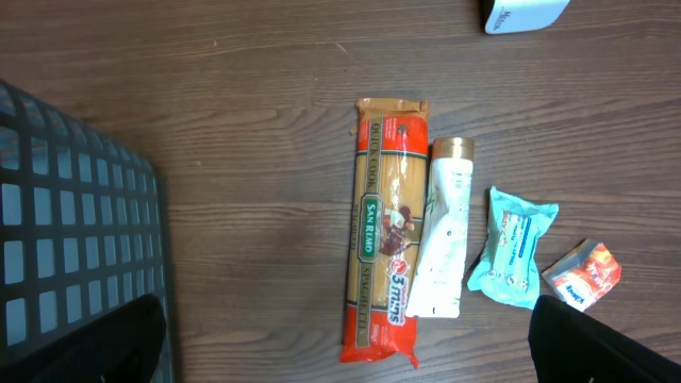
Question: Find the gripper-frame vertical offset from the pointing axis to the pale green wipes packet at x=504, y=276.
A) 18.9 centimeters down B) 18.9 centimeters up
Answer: A)

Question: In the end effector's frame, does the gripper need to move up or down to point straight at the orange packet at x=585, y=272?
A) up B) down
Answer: B)

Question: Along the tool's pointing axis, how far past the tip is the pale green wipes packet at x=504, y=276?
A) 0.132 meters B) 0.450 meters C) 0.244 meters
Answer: C)

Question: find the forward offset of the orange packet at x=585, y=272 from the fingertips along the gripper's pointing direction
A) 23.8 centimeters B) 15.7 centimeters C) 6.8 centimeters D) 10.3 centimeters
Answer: A)

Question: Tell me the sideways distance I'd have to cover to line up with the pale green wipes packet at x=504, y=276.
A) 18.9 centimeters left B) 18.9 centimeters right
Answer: B)

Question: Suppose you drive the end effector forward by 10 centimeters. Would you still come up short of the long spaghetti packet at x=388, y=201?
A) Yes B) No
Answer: A)

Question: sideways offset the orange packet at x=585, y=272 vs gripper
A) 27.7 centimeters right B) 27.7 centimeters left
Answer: A)

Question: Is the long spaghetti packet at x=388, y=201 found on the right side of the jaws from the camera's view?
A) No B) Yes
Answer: B)

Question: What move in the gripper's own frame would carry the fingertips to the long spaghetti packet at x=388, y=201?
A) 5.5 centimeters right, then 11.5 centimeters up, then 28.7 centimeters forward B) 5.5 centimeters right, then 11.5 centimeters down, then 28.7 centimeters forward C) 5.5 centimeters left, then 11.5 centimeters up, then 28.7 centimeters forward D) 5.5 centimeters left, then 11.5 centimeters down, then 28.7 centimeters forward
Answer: B)

